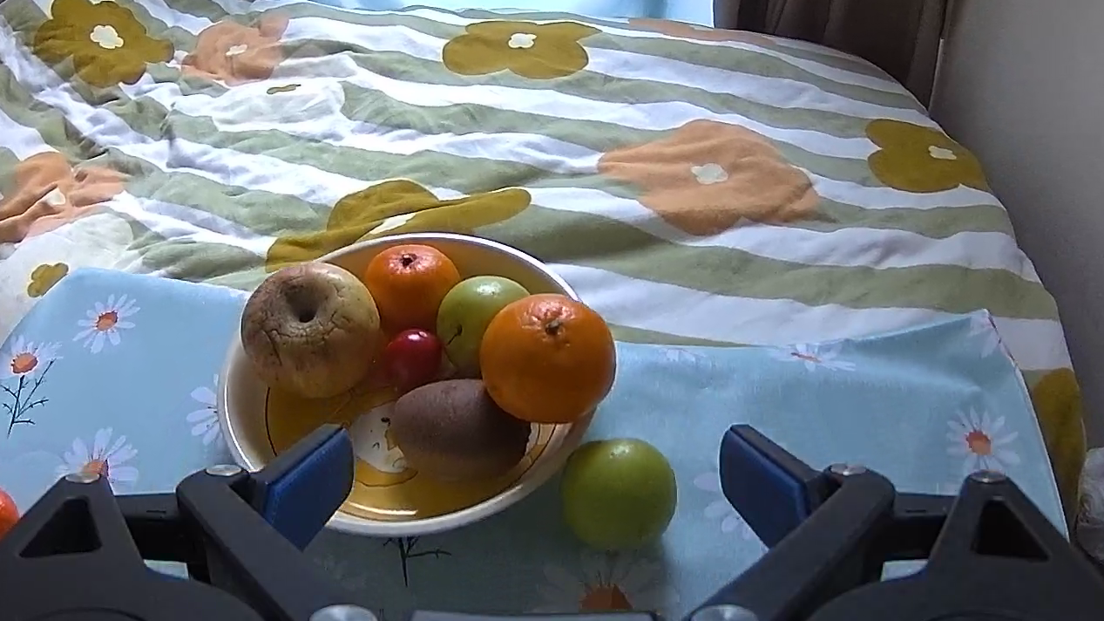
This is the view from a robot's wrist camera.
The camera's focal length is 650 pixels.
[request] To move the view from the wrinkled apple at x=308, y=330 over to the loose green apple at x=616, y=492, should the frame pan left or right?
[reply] right
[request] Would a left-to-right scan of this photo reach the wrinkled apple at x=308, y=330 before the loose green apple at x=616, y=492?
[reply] yes
